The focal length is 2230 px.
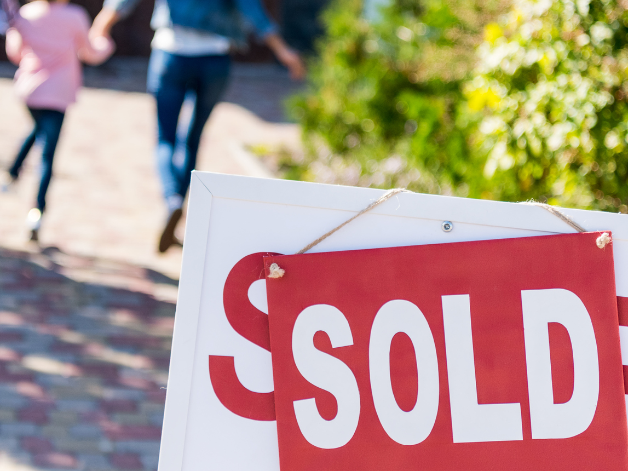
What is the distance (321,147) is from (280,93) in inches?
401

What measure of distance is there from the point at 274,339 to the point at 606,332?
0.56m

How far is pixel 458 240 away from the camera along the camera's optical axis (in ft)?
12.5

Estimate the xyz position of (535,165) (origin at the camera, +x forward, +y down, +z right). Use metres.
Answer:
(8.52, -0.27, 0.84)

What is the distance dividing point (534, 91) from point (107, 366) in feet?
6.60

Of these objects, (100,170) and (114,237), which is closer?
(114,237)

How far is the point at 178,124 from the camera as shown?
1200 centimetres

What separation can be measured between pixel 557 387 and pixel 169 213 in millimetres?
7773

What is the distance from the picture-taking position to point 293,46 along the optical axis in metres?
30.6

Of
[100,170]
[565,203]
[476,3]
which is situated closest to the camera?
[565,203]

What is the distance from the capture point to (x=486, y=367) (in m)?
3.74

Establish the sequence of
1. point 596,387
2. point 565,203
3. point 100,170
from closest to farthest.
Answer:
point 596,387
point 565,203
point 100,170

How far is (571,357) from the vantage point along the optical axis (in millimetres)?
3693

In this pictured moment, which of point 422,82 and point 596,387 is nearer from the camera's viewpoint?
point 596,387

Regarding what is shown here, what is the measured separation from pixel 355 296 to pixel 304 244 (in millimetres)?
137

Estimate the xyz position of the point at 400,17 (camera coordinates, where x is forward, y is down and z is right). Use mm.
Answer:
(15097, -1475, 586)

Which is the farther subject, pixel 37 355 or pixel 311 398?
pixel 37 355

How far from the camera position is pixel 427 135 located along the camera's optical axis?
13.1 metres

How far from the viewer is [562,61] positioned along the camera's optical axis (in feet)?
25.8

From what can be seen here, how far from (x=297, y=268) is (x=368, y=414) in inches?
10.9

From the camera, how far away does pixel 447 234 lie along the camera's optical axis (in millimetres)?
3817

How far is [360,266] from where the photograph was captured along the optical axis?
3825mm

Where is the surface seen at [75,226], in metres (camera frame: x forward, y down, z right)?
(13.01, -0.05, -1.40)
